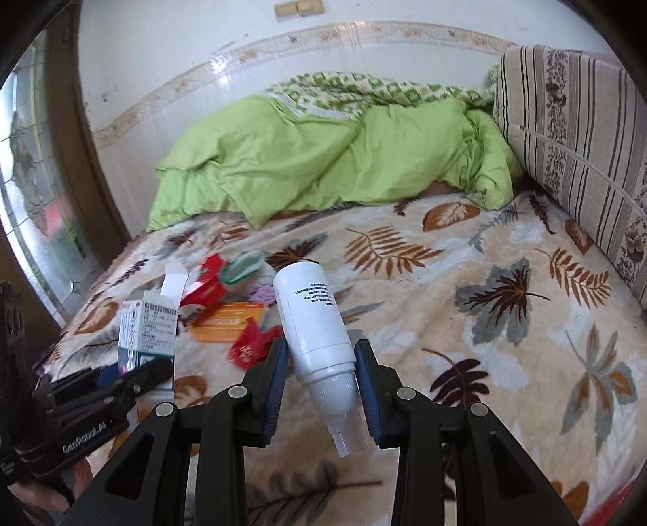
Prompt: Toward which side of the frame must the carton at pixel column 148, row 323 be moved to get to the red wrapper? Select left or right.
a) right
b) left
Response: a

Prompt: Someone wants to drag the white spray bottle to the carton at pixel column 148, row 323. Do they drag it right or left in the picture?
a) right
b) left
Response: b

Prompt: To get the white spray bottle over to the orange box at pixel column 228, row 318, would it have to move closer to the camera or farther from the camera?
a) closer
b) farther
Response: b

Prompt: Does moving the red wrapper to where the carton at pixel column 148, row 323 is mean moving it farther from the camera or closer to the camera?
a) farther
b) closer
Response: b

